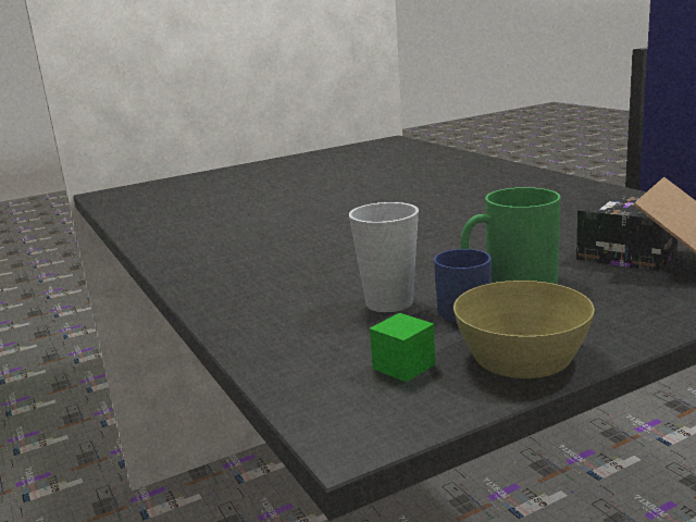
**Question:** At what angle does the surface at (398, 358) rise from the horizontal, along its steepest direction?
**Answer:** 90°

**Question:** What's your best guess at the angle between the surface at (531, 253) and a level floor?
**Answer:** 89°

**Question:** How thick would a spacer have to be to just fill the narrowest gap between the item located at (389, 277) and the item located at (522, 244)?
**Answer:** 56 mm

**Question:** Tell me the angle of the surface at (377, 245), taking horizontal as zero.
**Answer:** 84°

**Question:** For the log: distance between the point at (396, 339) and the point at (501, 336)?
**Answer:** 99 mm

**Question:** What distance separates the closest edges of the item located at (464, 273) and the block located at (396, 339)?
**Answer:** 87 mm

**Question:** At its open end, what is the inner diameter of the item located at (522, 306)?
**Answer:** 130 mm

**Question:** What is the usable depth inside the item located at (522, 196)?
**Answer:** 107 mm

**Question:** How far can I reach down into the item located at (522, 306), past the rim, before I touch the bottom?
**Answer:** 51 mm

